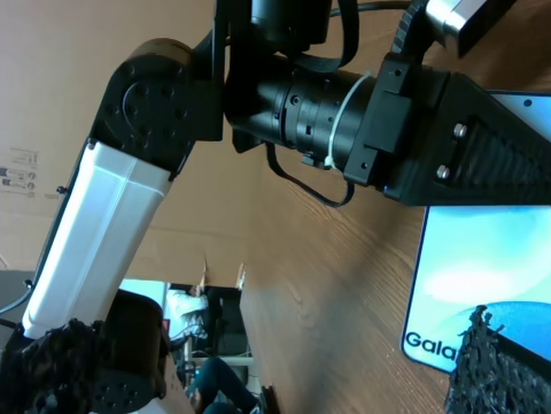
- depth from camera for the phone at 501,259
(Unit: centimeters)
- 21 centimeters
- Relative to the gripper, how far over to the left or right is the phone at 501,259? (Unit: centimeters)
- 12 centimeters to the right
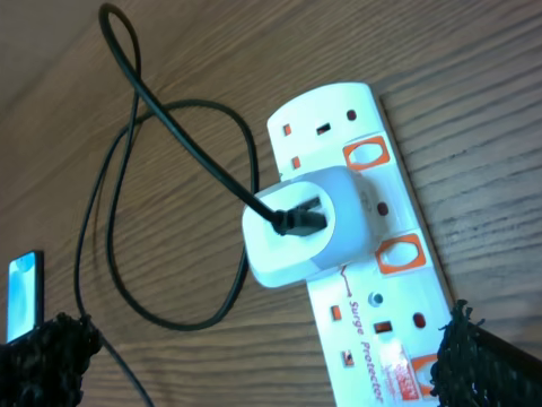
- depth from camera for the phone at 25,309
(Unit: centimeters)
- 42 centimeters
- Relative to the gripper, how far over to the left or right is the phone at 25,309? (Unit: centimeters)
- 28 centimeters to the left
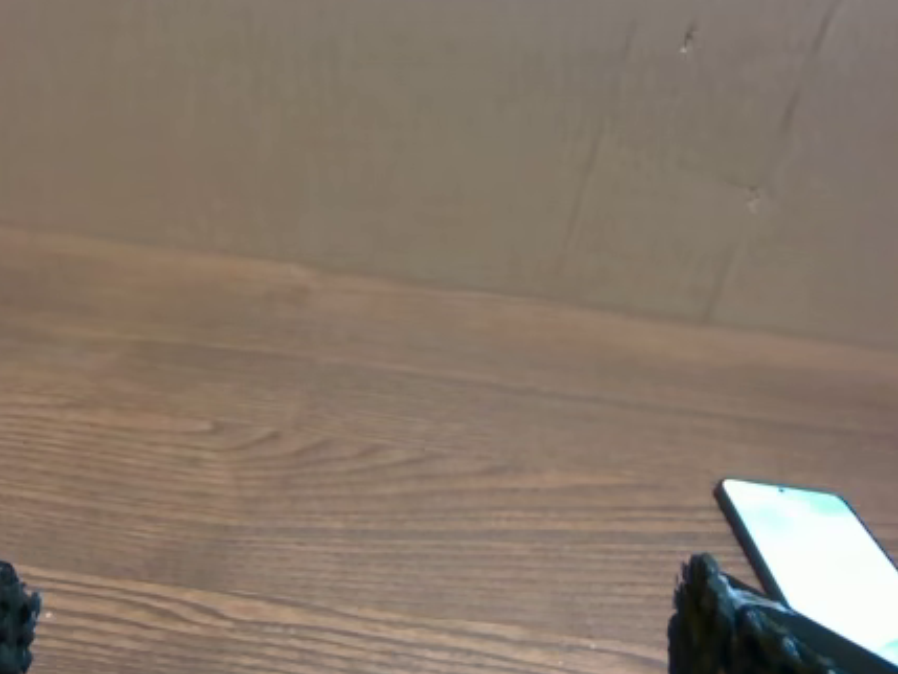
- depth from camera for the phone at 825,568
(Unit: centimeters)
- 34 centimeters
- Relative to the gripper, how far over to the left or right is the phone at 825,568? (Unit: centimeters)
- 24 centimeters to the right
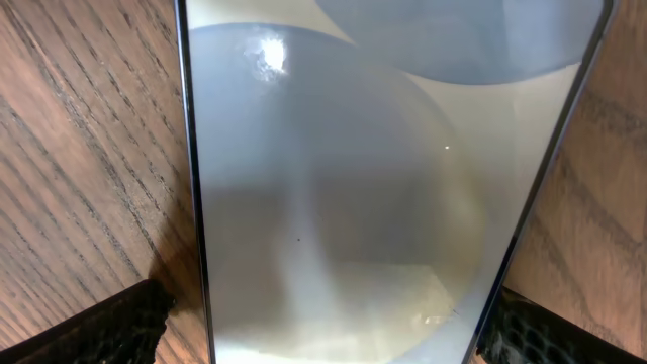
- depth from camera for the phone at 378,109
(Unit: centimeters)
- 7 centimeters
